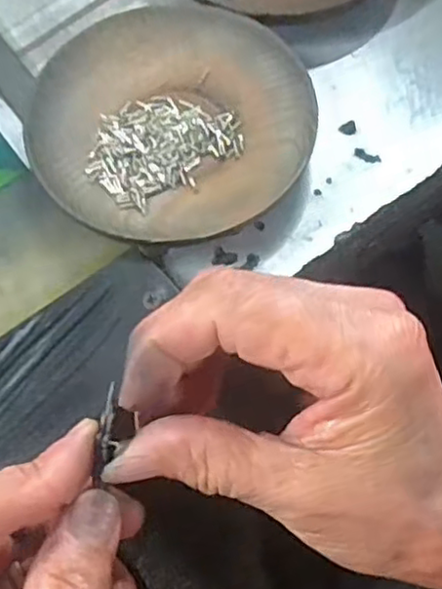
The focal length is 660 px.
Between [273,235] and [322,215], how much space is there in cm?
2.2

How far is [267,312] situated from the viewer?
155 millimetres

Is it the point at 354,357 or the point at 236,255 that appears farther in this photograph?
the point at 236,255

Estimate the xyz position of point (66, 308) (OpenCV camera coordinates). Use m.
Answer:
(-0.057, 0.007, 0.251)

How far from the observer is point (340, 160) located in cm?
29.6

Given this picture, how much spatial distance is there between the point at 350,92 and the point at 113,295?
5.73 inches

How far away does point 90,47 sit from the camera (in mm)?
312

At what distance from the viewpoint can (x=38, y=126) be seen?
0.948 feet

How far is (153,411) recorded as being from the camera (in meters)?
0.184

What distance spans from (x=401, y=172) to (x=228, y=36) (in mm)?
96

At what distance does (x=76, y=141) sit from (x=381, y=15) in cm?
15.5

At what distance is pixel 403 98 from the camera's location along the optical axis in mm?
310

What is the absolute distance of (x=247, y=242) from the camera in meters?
0.277

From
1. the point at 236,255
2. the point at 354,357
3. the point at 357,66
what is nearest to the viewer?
the point at 354,357

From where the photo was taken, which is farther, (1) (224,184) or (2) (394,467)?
(1) (224,184)

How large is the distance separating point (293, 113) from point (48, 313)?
0.428 ft

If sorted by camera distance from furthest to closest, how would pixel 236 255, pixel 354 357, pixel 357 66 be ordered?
pixel 357 66, pixel 236 255, pixel 354 357

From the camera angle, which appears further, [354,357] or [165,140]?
[165,140]

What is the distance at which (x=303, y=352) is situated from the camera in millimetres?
154

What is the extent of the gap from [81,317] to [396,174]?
14.5 centimetres

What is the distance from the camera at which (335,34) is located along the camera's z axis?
326 mm

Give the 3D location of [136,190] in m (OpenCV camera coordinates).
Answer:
(-0.034, -0.040, 0.280)

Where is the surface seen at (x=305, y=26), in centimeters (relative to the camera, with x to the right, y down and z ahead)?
(3.9, -11.7, 32.4)
